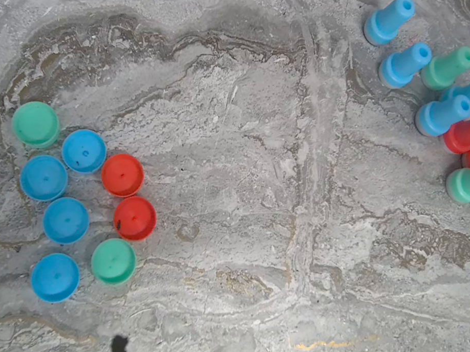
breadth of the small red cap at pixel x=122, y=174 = 26 mm.
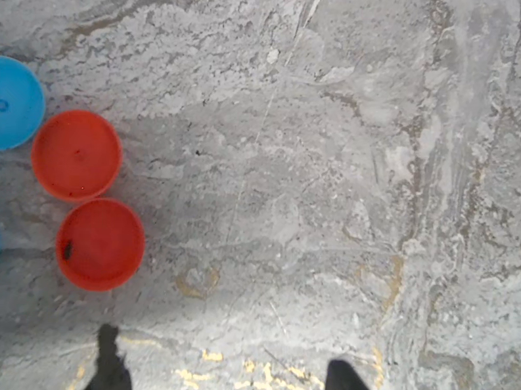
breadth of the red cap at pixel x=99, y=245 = 27 mm.
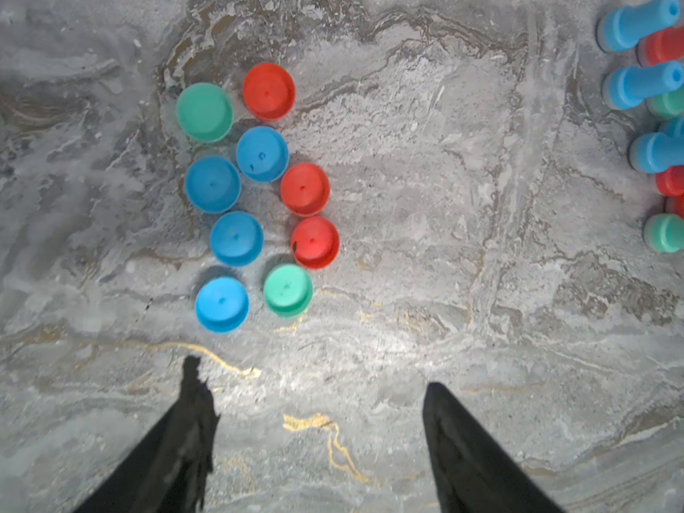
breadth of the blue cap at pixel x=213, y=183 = 27 mm.
